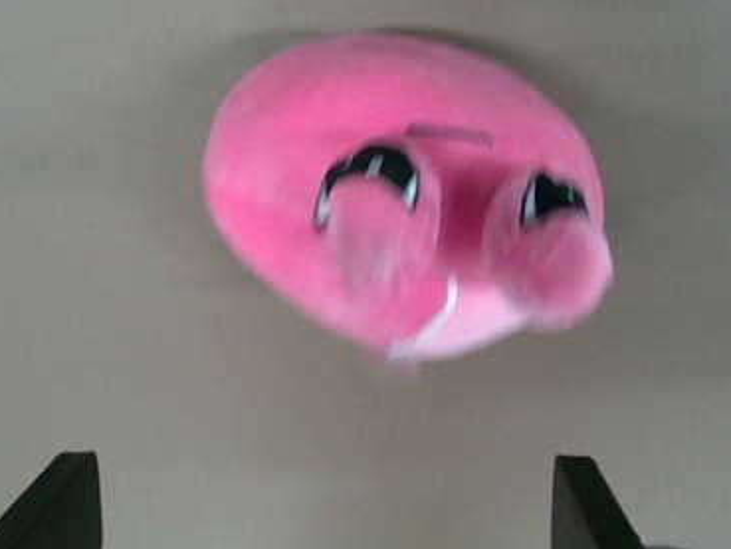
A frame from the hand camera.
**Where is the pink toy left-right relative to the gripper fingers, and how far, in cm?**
1.8 centimeters to the right

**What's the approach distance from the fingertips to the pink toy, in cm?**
9.4 centimeters

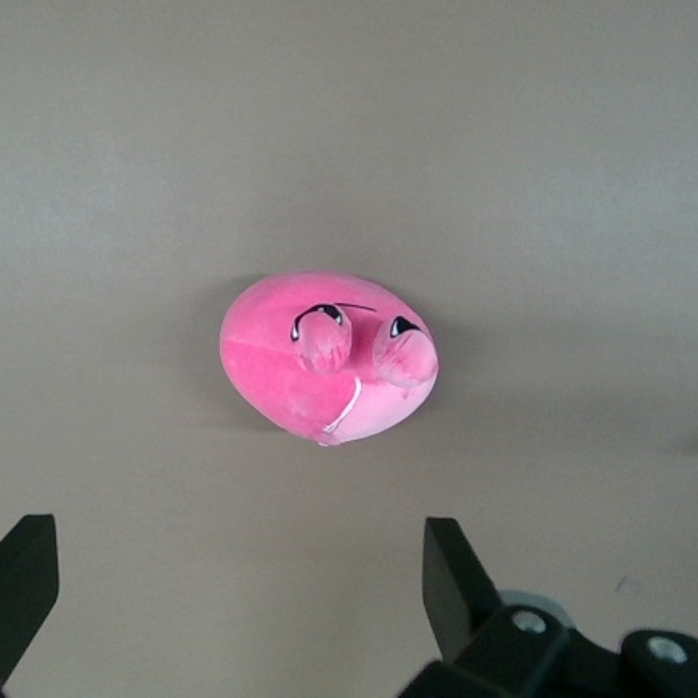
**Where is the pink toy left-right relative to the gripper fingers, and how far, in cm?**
4.3 centimeters to the right

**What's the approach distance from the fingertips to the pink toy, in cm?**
27.2 centimeters

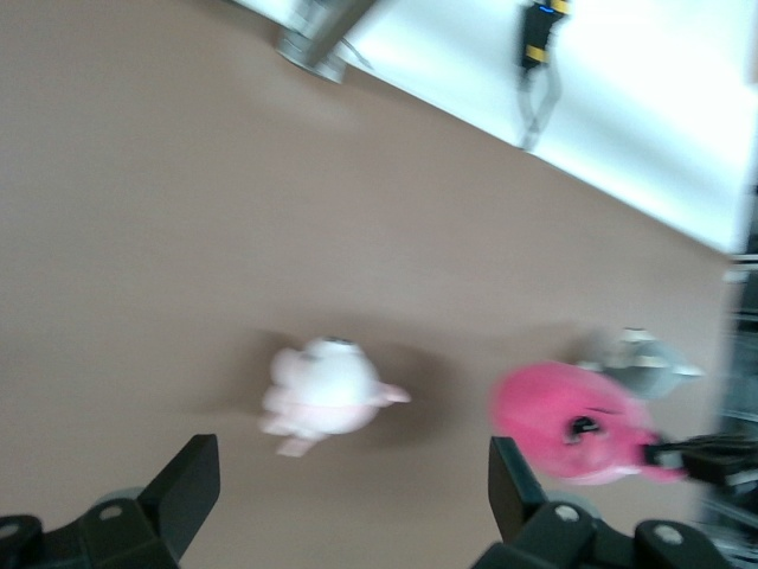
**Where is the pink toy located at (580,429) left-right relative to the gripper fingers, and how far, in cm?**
23.4 centimeters to the right

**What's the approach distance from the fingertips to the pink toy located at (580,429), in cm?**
34.3 centimeters

